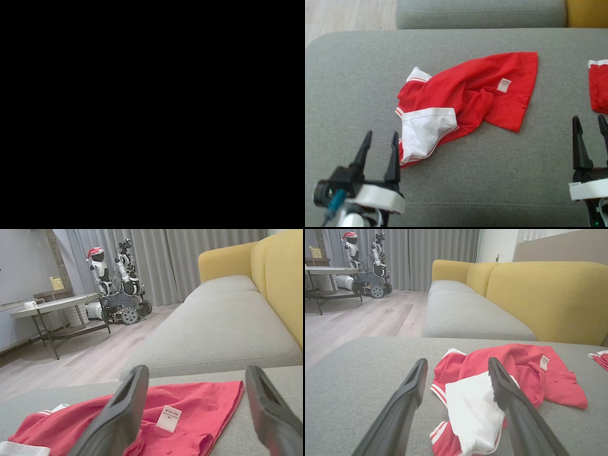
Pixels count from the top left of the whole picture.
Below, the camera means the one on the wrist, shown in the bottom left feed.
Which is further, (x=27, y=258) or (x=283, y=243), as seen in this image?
(x=27, y=258)

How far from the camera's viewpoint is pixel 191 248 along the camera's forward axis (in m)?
3.613

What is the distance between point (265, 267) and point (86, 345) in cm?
179.9

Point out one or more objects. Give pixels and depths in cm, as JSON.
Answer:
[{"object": "garment", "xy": [173, 432], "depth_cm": 32.9}]

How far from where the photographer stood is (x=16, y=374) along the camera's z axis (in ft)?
7.059

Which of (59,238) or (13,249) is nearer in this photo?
(13,249)

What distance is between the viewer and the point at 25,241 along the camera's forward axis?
3316 mm

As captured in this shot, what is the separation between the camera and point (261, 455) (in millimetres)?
260

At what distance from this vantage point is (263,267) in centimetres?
155.3

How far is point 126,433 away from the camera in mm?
84

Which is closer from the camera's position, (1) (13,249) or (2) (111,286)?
(1) (13,249)

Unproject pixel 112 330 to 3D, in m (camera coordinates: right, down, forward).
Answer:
(-0.430, -0.132, 2.948)

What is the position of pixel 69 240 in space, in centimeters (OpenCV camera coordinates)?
(-123.3, -157.0, 410.0)

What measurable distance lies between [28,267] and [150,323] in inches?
65.80

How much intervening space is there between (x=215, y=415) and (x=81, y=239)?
4.266 meters

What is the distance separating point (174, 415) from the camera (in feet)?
1.101

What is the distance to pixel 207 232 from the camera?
3475 millimetres

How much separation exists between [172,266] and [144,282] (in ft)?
1.712
